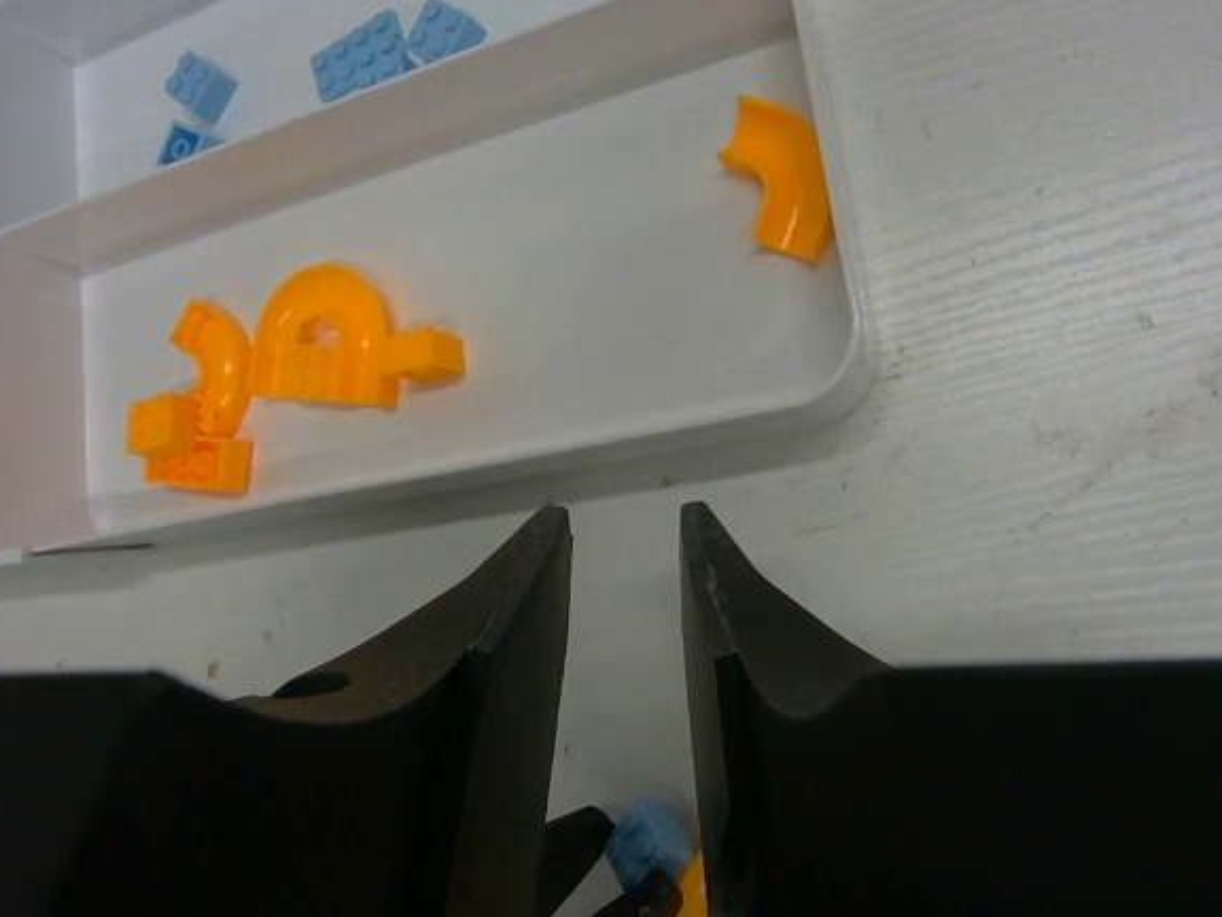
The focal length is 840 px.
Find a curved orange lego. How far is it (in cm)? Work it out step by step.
Location: (773, 143)
Opposite edges: (746, 96), (819, 259)
Size in the image = sqrt((819 - 746)^2 + (259 - 96)^2) = 179 px
Real size: about 4.4 cm
Distance = focal length * real size / size in the image = 840 * 4.4 / 179 = 20.6 cm
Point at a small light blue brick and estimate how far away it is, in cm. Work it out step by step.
Location: (198, 83)
Opposite edges: (175, 70), (228, 105)
Size in the image = sqrt((228 - 175)^2 + (105 - 70)^2) = 64 px
Real size: about 2.0 cm
Distance = focal length * real size / size in the image = 840 * 2.0 / 64 = 26.2 cm
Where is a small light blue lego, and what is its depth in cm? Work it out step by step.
Location: (652, 841)
Opposite edges: (612, 863), (682, 828)
Size in the image = sqrt((682 - 612)^2 + (863 - 828)^2) = 78 px
Real size: about 1.8 cm
Distance = focal length * real size / size in the image = 840 * 1.8 / 78 = 19.4 cm
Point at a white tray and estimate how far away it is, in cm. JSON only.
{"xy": [533, 196], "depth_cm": 22.9}
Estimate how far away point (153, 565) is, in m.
0.27
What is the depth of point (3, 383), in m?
0.26
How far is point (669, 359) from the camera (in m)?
0.21
